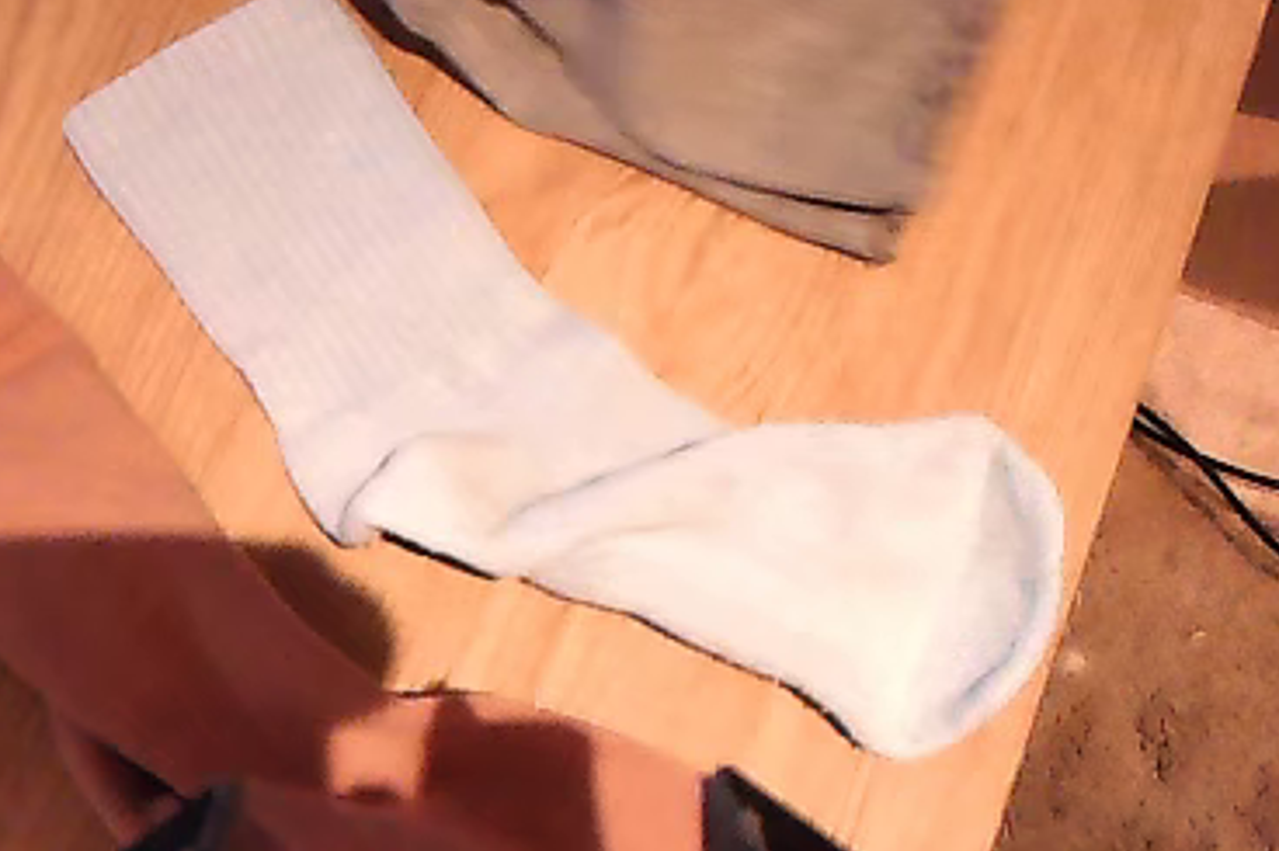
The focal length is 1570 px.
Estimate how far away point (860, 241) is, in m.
0.36
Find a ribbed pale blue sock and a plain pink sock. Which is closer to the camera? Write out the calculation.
Ribbed pale blue sock: pixel (502, 415), depth ≈ 33.7 cm
Plain pink sock: pixel (88, 574), depth ≈ 30.1 cm
Depths: 30.1 < 33.7
Closer: plain pink sock
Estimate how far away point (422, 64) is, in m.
0.37
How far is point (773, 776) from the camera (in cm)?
31.3
